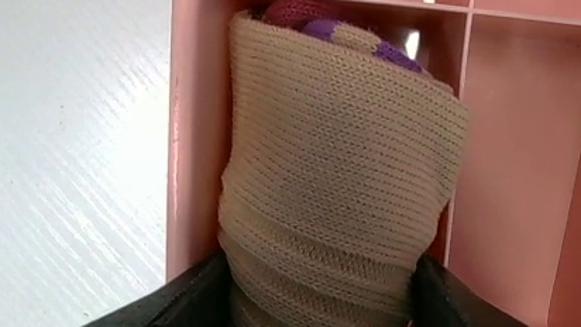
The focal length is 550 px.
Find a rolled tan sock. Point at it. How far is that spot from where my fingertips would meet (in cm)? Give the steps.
Where the fingertips would meet: pixel (322, 263), depth: about 14.9 cm
Rolled tan sock: pixel (333, 223), depth: about 12.4 cm
Ahead = object depth - fingertip depth = 12.4 - 14.9 = -2.5 cm
Right of the fingertips: about 0.3 cm
Down from the fingertips: about -1.2 cm
Total distance = sqrt(ahead^2 + right^2 + down^2) = sqrt((-2.5)^2 + 0.3^2 + (-1.2)^2) = 2.8 cm
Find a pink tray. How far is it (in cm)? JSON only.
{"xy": [573, 209], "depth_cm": 19.8}
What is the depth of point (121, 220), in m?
0.214
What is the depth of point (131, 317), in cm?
9.5
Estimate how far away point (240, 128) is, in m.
0.131
